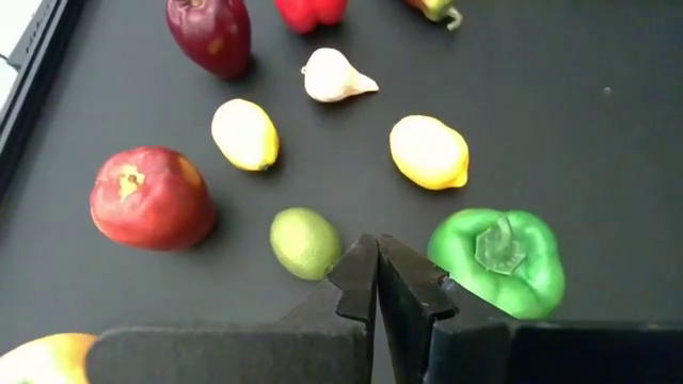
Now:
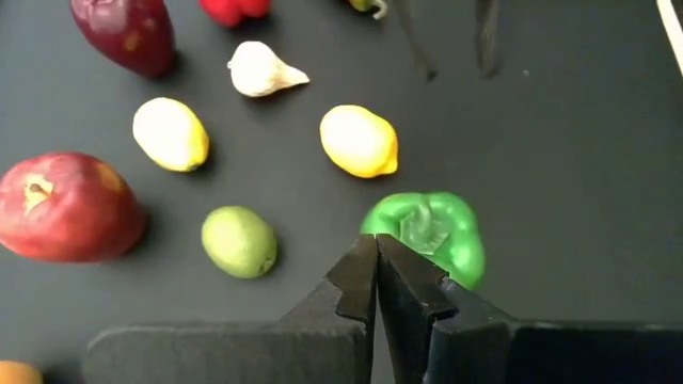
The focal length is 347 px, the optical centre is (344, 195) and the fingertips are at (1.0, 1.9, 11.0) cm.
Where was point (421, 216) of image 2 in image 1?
[501, 234]
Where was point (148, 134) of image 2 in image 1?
[225, 134]
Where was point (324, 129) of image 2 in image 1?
[394, 138]
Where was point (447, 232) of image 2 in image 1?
[525, 252]
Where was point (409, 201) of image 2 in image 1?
[485, 217]
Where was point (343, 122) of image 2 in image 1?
[414, 132]
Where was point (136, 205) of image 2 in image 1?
[210, 200]
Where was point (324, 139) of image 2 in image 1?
[393, 148]
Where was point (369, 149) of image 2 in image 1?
[439, 161]
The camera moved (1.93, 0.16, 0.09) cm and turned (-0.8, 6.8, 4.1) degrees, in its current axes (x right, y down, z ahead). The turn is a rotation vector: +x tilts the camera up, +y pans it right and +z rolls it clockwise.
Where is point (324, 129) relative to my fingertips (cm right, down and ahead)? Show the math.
Same point in image 1: (394, 138)
Lens distortion: small
With the camera's turn undone = (394, 138) rotated by (0.8, -6.8, -4.1) degrees = (348, 132)
Parallax in x = 348 - 324 = 24 px
Pixels from centre = 348 - 344 = 4 px
Depth = (focal length × move right - pixels from centre × move ahead) / parallax = (347 × 1.93 - 4 × 0.09) / 24 = (669.71 - 0.36) / 24 = 669.35 / 24 = 27.9 cm
Right of the camera = (x - centre x) × depth / focal length = (324 - 344) × 27.9 / 347 = -1.6 cm
Down from the camera = (y - centre y) × depth / focal length = (129 - 195) × 27.9 / 347 = -5.3 cm
Offset = (right, down, depth) - fingertips = (-1.6, -5.3, 27.9) - (1.0, 1.9, 11.0) = (-2.6, -7.2, 16.9) cm
Between the fingers? no
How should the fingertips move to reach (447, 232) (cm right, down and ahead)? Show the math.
Same point in image 1: (525, 252)
Lens distortion: small
With the camera's turn undone = (525, 252) rotated by (0.8, -6.8, -4.1) degrees = (478, 233)
Parallax in x = 478 - 447 = 31 px
Pixels from centre = 478 - 344 = 134 px
Depth = (focal length × move right - pixels from centre × move ahead) / parallax = (347 × 1.93 - 134 × 0.09) / 31 = (669.71 - 12.06) / 31 = 657.65 / 31 = 21.2 cm
Right of the camera = (x - centre x) × depth / focal length = (447 - 344) × 21.2 / 347 = 6.3 cm
Down from the camera = (y - centre y) × depth / focal length = (232 - 195) × 21.2 / 347 = 2.3 cm
Offset = (right, down, depth) - fingertips = (6.3, 2.3, 21.2) - (1.0, 1.9, 11.0) = (5.3, 0.4, 10.2) cm
Between the fingers? no
